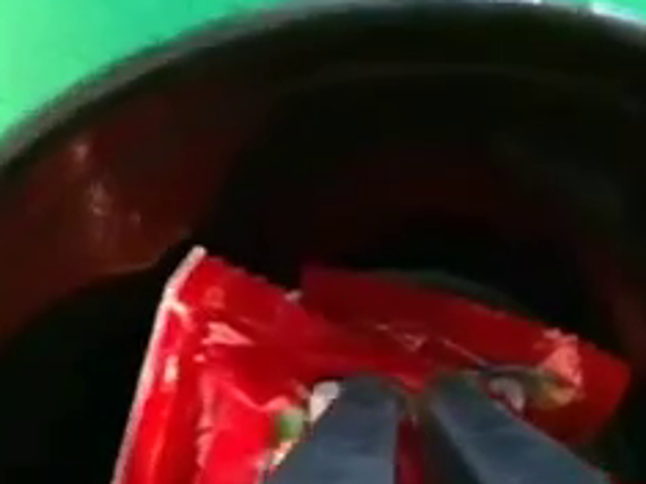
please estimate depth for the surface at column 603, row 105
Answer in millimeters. It's about 109 mm away.
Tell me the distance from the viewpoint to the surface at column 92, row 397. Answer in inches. Somewhere near 5.6 in.
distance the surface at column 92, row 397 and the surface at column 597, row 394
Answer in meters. That's roughly 0.098 m.
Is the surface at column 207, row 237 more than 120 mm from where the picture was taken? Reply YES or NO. YES
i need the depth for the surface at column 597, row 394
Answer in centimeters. Somewhere near 17.7 cm.
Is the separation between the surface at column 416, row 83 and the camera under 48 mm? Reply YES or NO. NO
